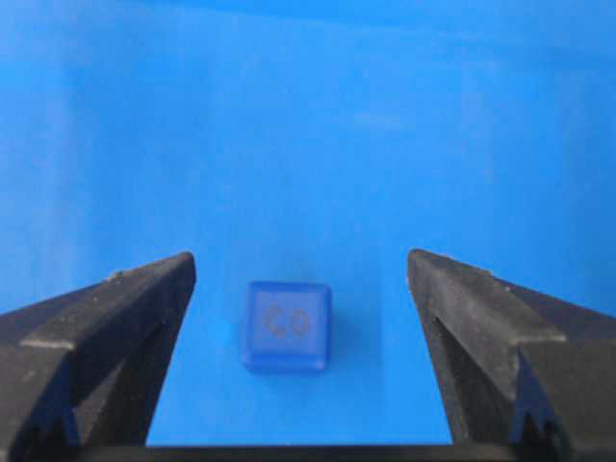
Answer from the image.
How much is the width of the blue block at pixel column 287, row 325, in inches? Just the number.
1.5
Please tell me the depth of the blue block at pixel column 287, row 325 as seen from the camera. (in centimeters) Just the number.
28.1
